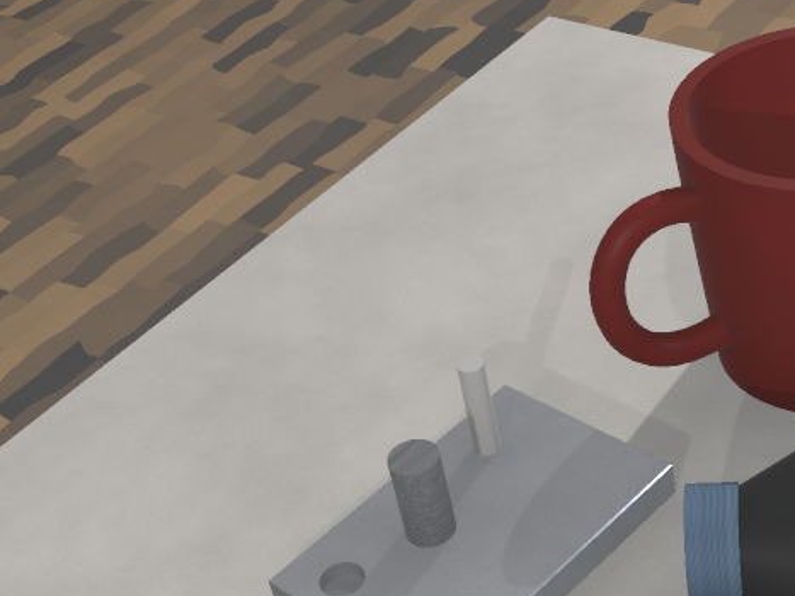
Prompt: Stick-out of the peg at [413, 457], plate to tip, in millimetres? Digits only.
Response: 27

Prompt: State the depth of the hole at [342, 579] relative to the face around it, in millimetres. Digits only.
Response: 5

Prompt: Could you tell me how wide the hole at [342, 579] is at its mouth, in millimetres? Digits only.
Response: 13

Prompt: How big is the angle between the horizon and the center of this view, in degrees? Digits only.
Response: 36

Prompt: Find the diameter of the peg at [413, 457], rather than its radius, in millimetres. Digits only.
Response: 14

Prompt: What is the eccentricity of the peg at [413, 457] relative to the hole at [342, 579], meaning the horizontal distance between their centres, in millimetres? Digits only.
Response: 28

